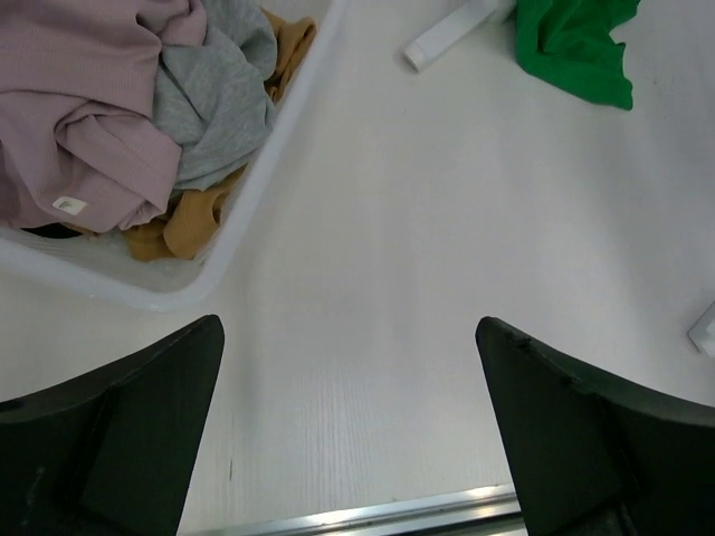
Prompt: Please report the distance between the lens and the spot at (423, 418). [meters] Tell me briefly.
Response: Looking through the camera, the spot at (423, 418) is about 0.402 meters away.

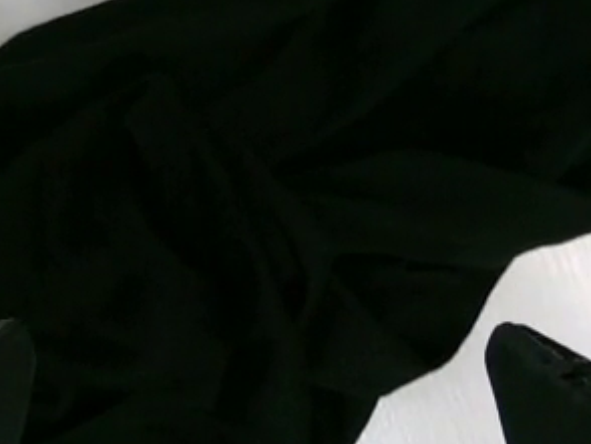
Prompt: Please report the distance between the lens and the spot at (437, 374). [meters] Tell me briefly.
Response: Looking through the camera, the spot at (437, 374) is about 0.328 meters away.

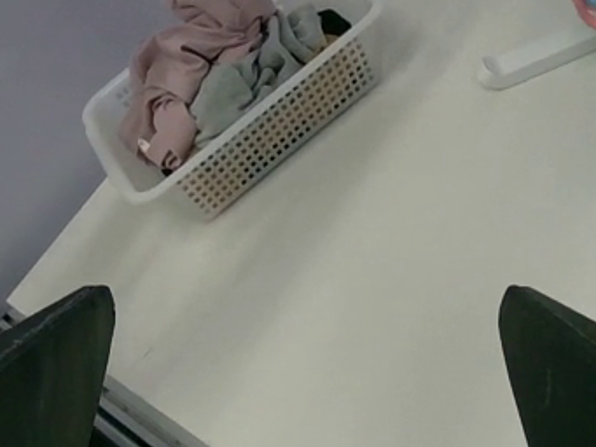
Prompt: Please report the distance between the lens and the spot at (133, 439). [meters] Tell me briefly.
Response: Looking through the camera, the spot at (133, 439) is about 0.667 meters away.

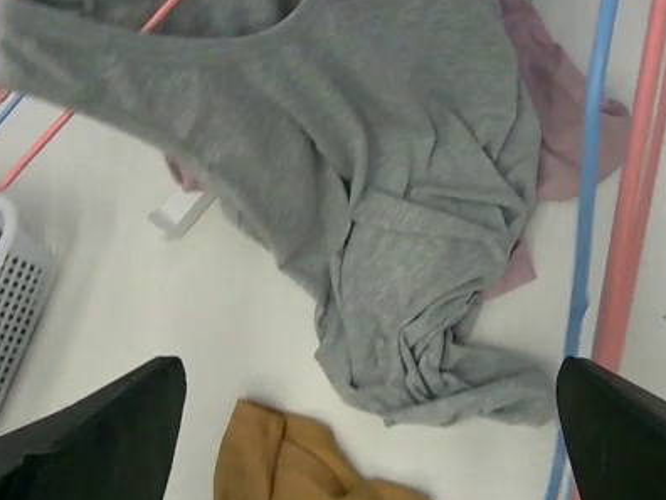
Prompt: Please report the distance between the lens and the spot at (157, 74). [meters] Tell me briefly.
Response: Looking through the camera, the spot at (157, 74) is about 0.372 meters away.

